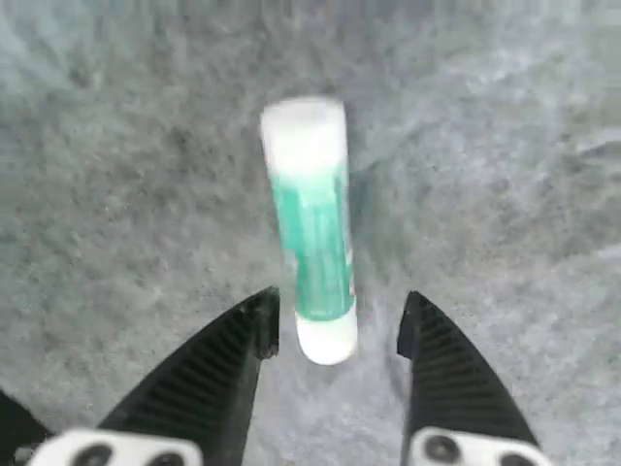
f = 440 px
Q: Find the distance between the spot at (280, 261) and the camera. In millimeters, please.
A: From the lens, the spot at (280, 261) is about 150 millimeters away.
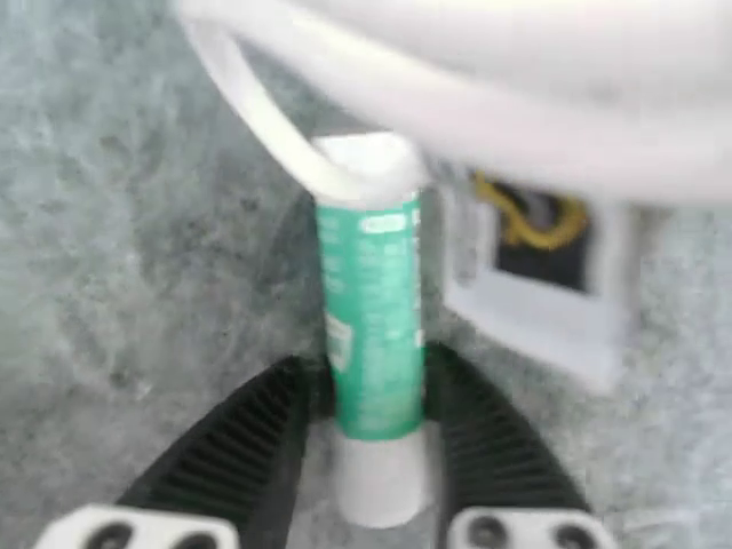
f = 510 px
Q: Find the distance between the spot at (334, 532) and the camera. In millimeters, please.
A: From the lens, the spot at (334, 532) is about 134 millimeters away.
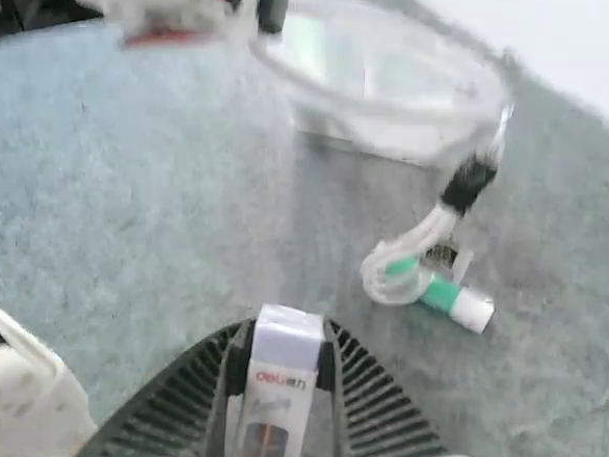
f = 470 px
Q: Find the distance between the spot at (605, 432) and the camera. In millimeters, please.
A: From the lens, the spot at (605, 432) is about 268 millimeters away.
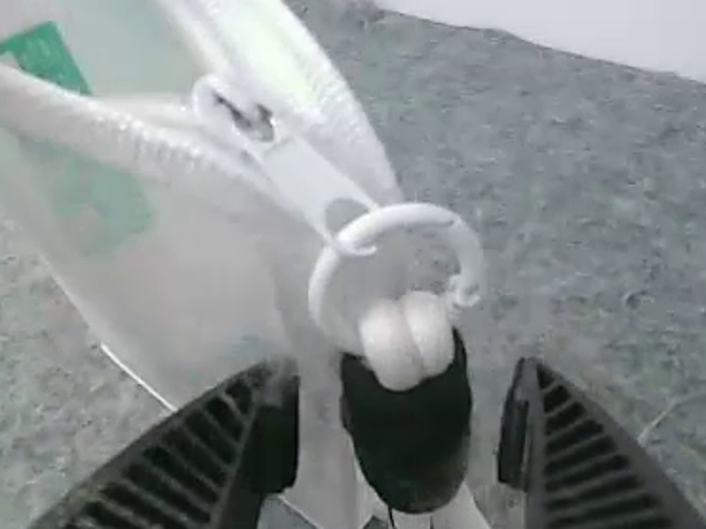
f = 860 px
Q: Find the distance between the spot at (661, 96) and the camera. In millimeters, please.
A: From the lens, the spot at (661, 96) is about 457 millimeters away.
